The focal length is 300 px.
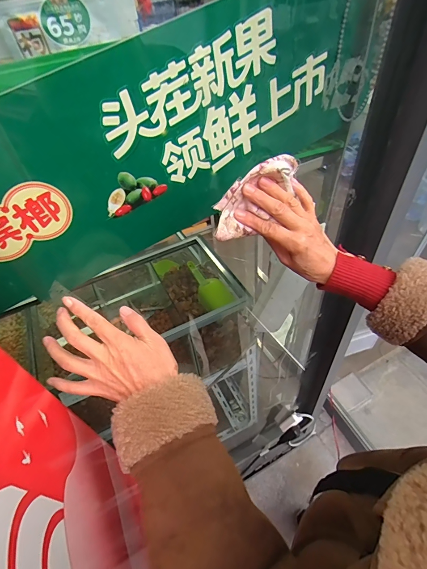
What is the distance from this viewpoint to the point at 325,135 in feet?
1.819

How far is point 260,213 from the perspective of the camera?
379mm

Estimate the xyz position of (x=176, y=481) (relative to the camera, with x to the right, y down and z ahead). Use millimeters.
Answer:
(-33, 177, 268)

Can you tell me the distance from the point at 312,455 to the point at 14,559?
4.089 ft

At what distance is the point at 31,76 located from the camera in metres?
0.402

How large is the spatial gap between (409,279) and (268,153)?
0.437 m

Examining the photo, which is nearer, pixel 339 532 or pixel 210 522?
pixel 210 522

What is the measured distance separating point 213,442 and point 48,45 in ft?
1.805

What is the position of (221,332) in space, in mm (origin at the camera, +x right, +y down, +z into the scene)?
(19, 119, 752)

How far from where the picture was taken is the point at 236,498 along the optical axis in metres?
0.274

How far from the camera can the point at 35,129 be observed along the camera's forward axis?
1.816 feet

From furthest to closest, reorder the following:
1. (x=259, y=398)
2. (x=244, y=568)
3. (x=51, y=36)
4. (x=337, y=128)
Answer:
(x=259, y=398) → (x=337, y=128) → (x=51, y=36) → (x=244, y=568)

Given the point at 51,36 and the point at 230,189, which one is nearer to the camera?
the point at 230,189

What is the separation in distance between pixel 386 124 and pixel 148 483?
52.7 cm

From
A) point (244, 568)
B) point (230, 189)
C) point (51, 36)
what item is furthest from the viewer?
point (51, 36)

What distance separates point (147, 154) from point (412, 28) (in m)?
0.359

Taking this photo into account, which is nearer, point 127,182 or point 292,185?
point 292,185

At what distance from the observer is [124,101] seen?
37.7 cm

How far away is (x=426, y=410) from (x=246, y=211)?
53.59 inches

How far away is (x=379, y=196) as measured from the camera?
0.509 meters

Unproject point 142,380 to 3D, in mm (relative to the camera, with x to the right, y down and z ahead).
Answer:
(-76, 102, 318)

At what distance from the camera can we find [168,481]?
27.1 centimetres

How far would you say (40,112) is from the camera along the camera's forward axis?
0.532m
